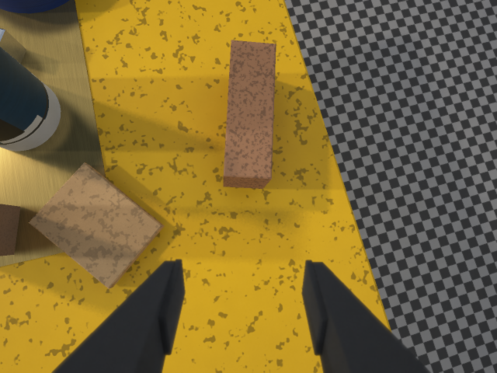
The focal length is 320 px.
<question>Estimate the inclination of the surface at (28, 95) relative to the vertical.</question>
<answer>~0 deg</answer>
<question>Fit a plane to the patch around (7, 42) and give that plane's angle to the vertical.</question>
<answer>~0 deg</answer>
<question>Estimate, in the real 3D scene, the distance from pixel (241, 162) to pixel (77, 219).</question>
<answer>~11.1 centimeters</answer>
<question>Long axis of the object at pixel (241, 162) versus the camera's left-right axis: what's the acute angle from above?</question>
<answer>~87 deg</answer>
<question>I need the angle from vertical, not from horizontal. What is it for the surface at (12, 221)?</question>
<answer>~0 deg</answer>
